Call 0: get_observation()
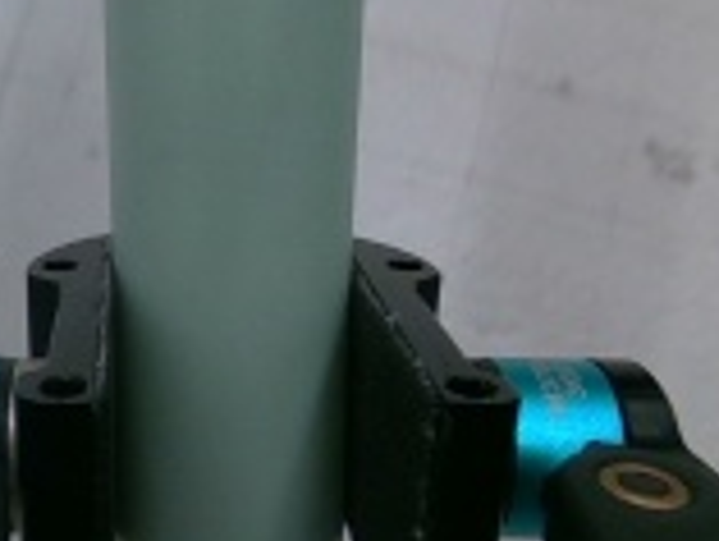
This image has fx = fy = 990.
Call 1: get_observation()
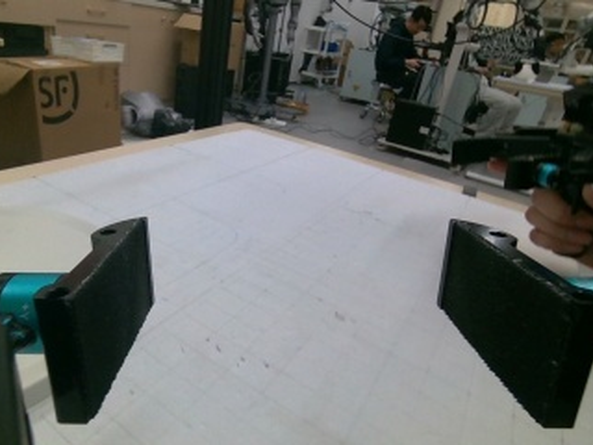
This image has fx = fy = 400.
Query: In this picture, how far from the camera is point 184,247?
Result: 32.3 centimeters
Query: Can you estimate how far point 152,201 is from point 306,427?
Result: 27.4 centimeters
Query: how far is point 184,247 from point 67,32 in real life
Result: 277.1 centimeters
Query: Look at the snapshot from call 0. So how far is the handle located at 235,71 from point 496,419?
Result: 3.5 centimeters
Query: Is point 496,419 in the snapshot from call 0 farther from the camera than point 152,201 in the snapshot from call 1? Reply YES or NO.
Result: NO
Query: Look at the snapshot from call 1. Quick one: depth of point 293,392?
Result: 21.3 centimeters
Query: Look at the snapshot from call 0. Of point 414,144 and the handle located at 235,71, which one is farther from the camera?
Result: point 414,144
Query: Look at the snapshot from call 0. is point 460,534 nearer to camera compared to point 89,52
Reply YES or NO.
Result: YES
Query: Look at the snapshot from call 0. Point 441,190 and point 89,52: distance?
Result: 6.2 centimeters
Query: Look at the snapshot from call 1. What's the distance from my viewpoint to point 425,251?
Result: 40.9 centimeters
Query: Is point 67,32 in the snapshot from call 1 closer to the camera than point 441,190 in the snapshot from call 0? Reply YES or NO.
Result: NO
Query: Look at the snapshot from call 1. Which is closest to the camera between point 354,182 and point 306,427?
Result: point 306,427
